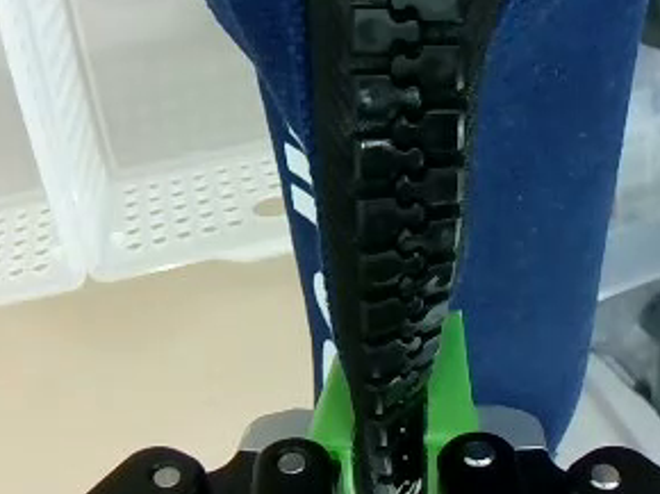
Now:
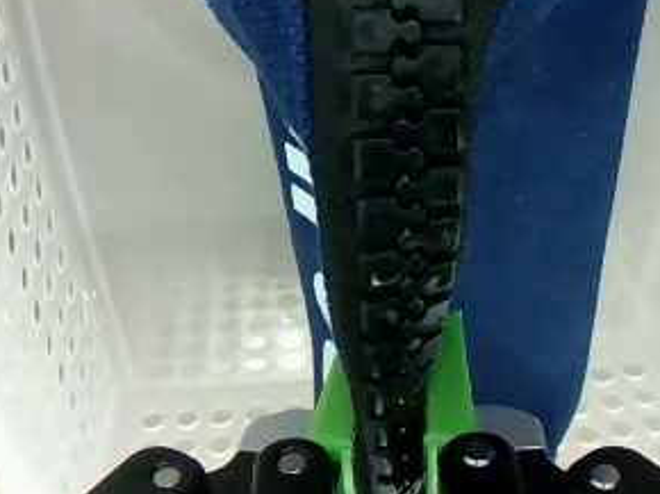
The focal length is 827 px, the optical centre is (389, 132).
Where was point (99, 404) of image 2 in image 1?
[95, 168]
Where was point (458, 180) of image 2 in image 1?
on the gripper
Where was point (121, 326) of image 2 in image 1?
[105, 124]
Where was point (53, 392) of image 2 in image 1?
[74, 135]
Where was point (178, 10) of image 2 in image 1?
out of view
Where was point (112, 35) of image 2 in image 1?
out of view
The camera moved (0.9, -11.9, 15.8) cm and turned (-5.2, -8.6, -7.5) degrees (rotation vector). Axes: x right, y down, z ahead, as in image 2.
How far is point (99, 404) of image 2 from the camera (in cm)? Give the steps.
Match in image 1: (95, 168)
Lens distortion: too large to triangulate
Depth ≈ 24.0 cm
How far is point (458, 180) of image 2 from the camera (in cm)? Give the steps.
Match in image 1: it moves with the camera, so can't triangulate
Depth ≈ 9.7 cm
